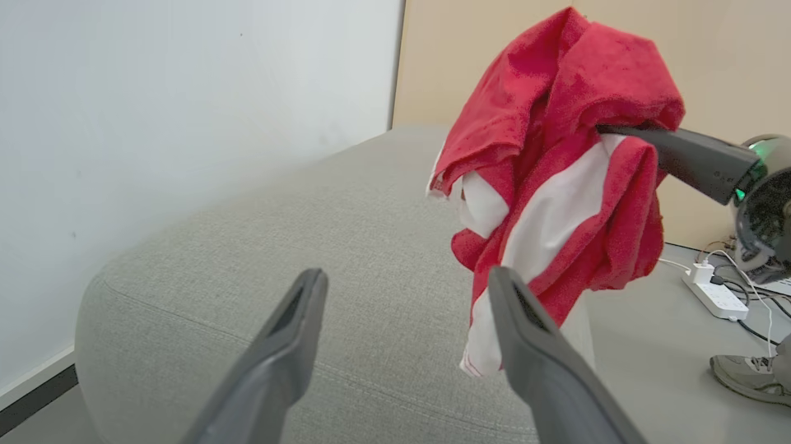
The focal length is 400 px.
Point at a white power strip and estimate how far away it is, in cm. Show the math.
Position in the image: (714, 293)
Edges: (692, 266), (737, 321)
Span in pixels = √((737 − 692)² + (321 − 266)²) = 71 px
Real span ≈ 18.5 cm
Distance from the camera = focal length × real span ÷ span in pixels = 400 × 18.5 ÷ 71 = 104.2 cm
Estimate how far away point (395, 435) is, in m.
0.324
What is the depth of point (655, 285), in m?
1.163
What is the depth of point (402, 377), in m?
0.341
